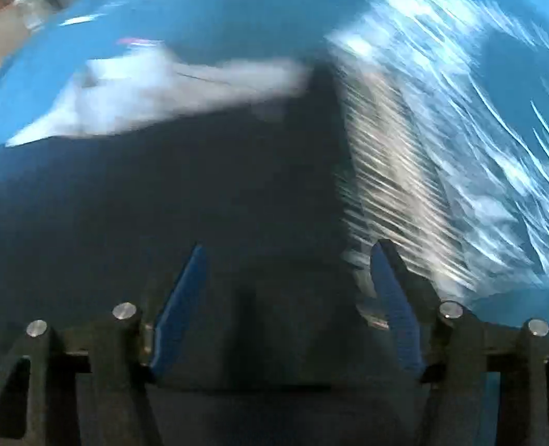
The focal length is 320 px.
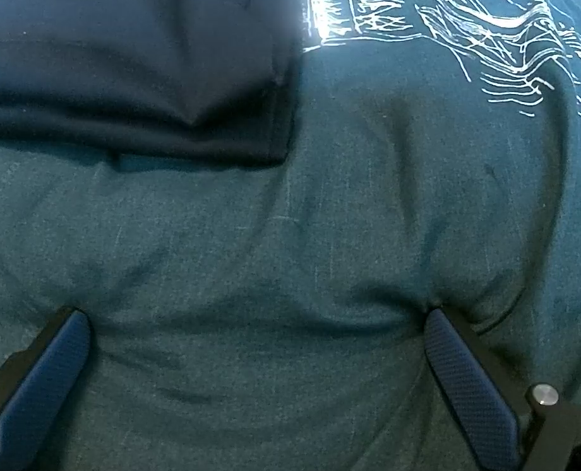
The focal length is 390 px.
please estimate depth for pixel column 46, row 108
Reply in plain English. Estimated at 11.9 cm.
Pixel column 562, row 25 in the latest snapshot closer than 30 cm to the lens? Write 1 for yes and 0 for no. 1
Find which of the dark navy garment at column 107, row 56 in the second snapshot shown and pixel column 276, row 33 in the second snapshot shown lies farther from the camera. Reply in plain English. I think pixel column 276, row 33 in the second snapshot shown.
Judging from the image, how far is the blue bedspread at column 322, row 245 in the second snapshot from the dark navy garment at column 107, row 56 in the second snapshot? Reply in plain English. Close to 10.8 cm.
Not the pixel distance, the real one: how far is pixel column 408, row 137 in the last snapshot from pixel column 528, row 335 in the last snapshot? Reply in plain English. It comes to 7.6 cm.
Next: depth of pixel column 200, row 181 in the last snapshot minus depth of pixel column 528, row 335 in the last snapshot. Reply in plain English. Roughly 3.0 cm farther from the camera.
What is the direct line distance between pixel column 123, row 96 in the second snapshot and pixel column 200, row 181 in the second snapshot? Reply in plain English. Somewhere around 4.1 cm.
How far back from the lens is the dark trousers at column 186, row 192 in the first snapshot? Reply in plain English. I'd say 20.1 cm.
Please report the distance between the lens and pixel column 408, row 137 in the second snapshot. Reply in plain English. It's roughly 12.7 cm from the lens.
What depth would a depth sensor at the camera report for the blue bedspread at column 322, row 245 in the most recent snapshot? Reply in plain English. I'd say 10.8 cm.
